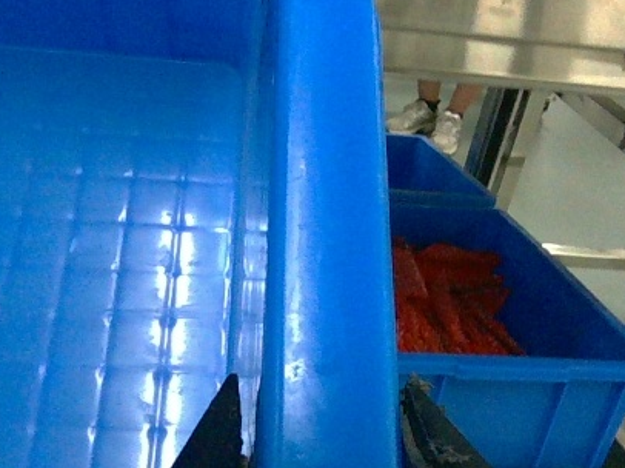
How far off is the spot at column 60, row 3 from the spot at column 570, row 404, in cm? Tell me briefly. Looks like 70.4 cm.
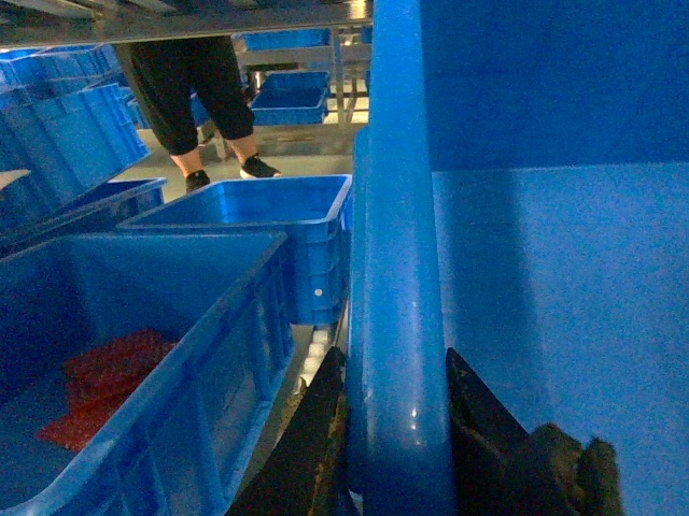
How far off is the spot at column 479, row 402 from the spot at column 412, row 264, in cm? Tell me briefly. Looks like 2.9 cm.
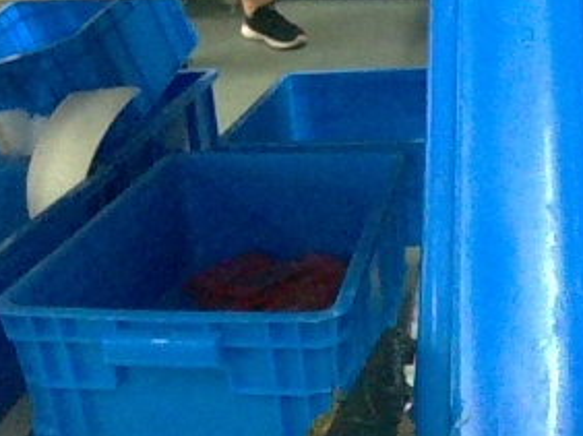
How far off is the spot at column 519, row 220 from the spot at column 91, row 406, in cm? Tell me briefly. Looks like 76.0 cm.
